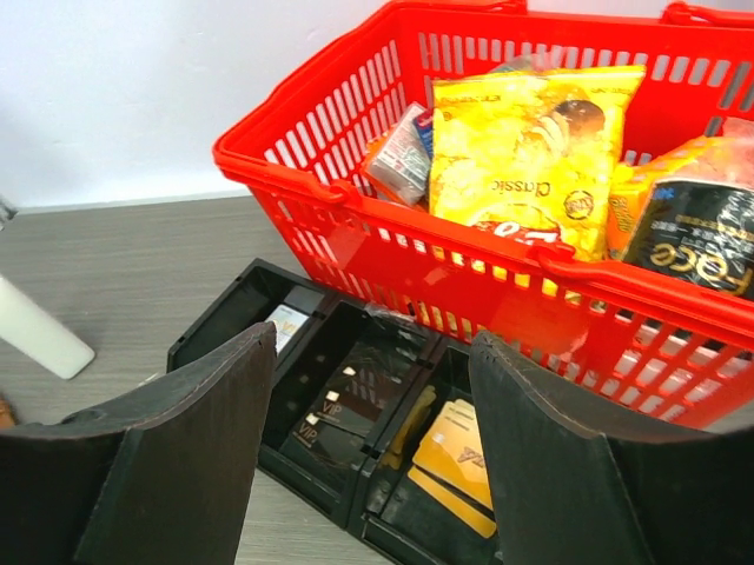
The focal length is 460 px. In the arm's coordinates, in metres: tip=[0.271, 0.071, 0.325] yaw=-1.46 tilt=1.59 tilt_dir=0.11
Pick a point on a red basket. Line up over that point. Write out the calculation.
Red basket: at (640, 350)
Spot straight below the gripper: (447, 544)
Error right in the image ≈ 0.140 m
Error up in the image ≈ 0.072 m
Image right, in the arm's axes = (cos(yaw), sin(yaw)) = (cos(-1.46), sin(-1.46)) = (0.111, -0.994)
Image up, in the arm's axes = (-sin(yaw), cos(yaw)) = (0.994, 0.111)
Move = error right × image right + error up × image up = 0.140 × (0.111, -0.994) + 0.072 × (0.994, 0.111) = (0.087, -0.131) m
New position = tip + move = (0.271, 0.071) + (0.087, -0.131) = (0.358, -0.060) m
Distance to move = √(0.087² + (-0.131)²) = 0.157 m
Lined up before the move (within 0.02 m)? 0.157 ≥ 0.02, so no
